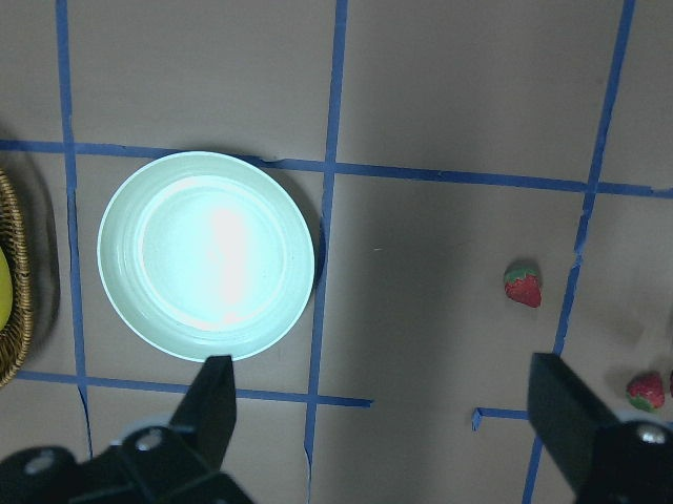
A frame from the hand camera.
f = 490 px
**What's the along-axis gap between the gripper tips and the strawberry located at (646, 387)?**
298 mm.

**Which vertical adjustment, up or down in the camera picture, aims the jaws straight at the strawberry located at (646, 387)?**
Down.

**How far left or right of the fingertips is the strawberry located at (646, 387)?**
Right by 275 mm.

